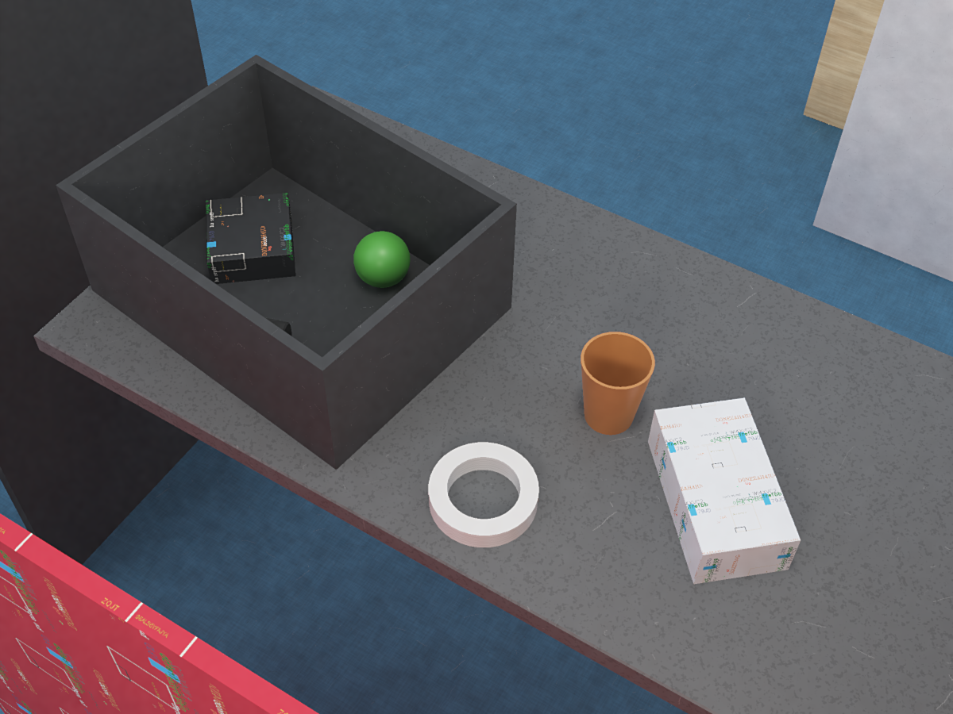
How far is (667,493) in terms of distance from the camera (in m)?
1.268

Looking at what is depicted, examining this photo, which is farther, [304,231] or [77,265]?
[77,265]

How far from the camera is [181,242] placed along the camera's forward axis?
1.499 metres

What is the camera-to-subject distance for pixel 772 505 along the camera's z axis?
1.203 metres

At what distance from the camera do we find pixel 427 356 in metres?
1.329

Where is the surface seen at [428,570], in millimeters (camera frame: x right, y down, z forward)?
(-84, 371, 2118)

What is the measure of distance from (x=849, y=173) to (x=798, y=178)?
0.823 ft

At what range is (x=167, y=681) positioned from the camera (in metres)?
1.067

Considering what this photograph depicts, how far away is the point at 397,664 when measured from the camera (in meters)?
2.007

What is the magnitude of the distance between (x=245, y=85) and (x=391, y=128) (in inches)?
9.60

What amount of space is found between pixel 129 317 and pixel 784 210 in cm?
169.5

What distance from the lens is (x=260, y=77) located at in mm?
1468

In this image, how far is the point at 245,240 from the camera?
4.746ft

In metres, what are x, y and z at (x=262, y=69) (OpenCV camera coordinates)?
(-0.256, -0.344, 1.455)

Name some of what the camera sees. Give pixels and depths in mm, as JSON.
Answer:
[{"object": "box", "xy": [249, 238], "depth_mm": 1449}, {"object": "ball", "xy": [381, 259], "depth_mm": 1406}]

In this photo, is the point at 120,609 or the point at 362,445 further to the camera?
the point at 362,445

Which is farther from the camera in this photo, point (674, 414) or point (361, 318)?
point (361, 318)

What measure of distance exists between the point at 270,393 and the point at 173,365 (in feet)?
0.534
